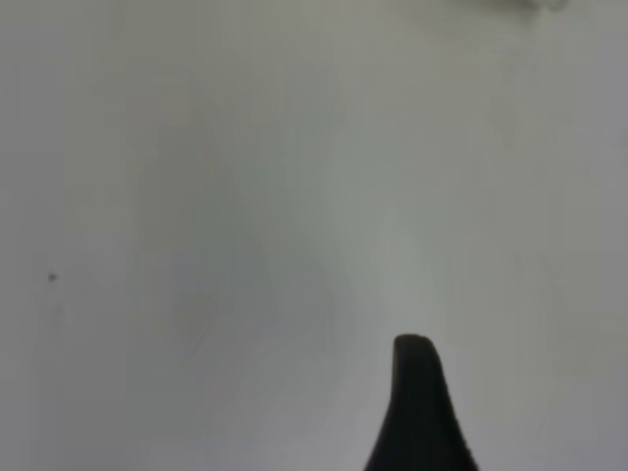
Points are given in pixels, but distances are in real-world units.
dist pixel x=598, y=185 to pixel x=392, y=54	161 mm
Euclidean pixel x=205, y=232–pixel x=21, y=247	109 mm
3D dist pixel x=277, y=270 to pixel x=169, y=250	68 mm
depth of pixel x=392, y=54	390 mm
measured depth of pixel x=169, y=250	373 mm
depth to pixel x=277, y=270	379 mm
